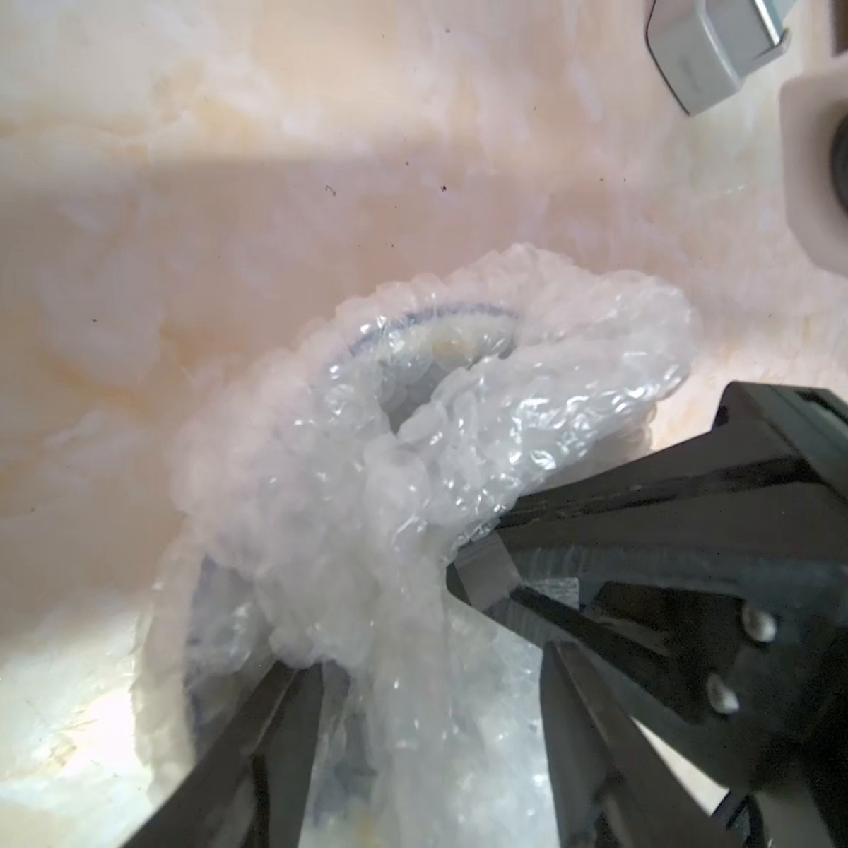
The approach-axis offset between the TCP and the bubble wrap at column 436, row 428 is 29 mm.
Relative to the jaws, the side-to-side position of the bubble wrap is 3 mm to the right.
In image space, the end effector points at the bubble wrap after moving up.
